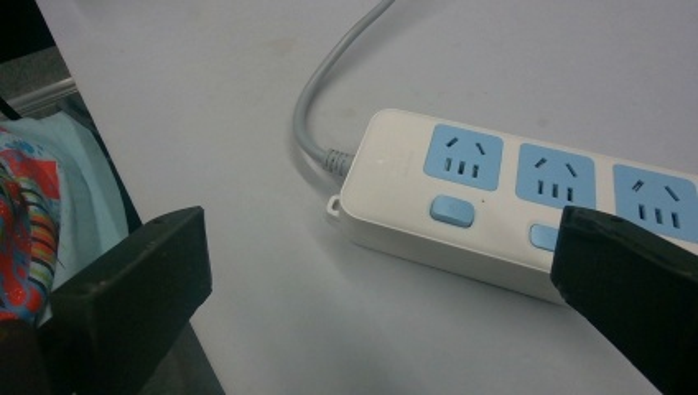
distant one of the power strip seen at (494, 214), pixel (628, 27):
Pixel (628, 27)
pixel (290, 50) or pixel (580, 227) in front:
Pixel (580, 227)
pixel (521, 326) z distance from camera:
0.16 metres
pixel (684, 224) range from camera:
0.15 metres
distance from camera to pixel (646, 48):
0.26 metres
pixel (290, 50) distance from the power strip seen at (494, 214):
0.20 metres
distance camera to pixel (203, 79):
0.26 metres
spatial distance pixel (628, 27) to pixel (521, 326):
0.27 metres
